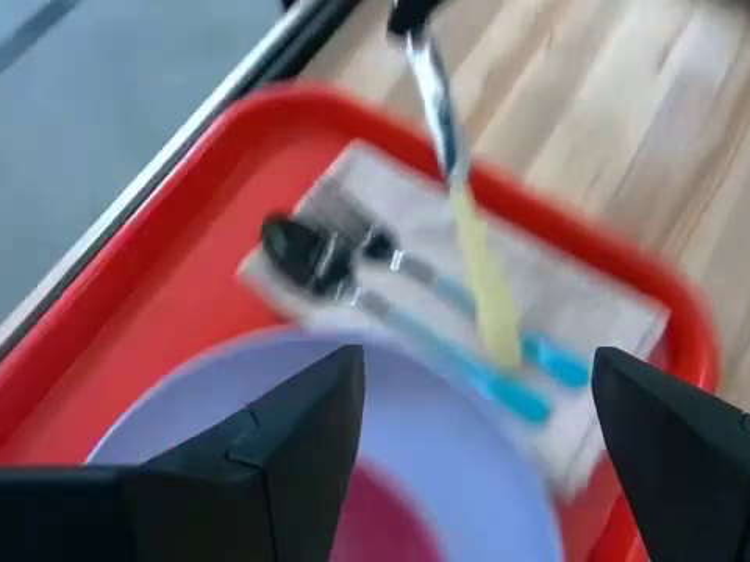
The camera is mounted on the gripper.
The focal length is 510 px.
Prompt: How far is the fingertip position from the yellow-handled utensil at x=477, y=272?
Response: 185 millimeters

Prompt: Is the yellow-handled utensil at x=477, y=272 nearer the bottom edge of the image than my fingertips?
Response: no

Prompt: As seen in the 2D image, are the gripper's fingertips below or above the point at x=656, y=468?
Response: above

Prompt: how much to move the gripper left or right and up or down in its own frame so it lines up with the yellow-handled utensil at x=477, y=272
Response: 10 millimeters to the right / 37 millimeters down

